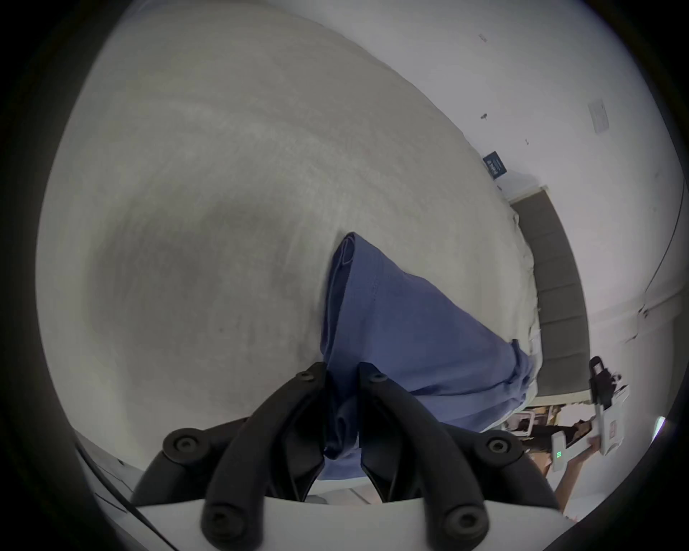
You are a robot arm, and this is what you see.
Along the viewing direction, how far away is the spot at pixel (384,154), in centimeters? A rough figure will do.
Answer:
~19 cm
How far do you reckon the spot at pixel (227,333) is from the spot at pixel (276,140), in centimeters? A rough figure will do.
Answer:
~13 cm
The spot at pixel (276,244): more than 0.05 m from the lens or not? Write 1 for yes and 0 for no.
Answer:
1
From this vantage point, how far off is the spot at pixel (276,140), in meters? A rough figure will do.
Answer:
~0.12 m
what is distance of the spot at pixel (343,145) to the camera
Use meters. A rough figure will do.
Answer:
~0.16 m
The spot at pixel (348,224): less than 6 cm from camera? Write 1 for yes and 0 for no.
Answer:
0
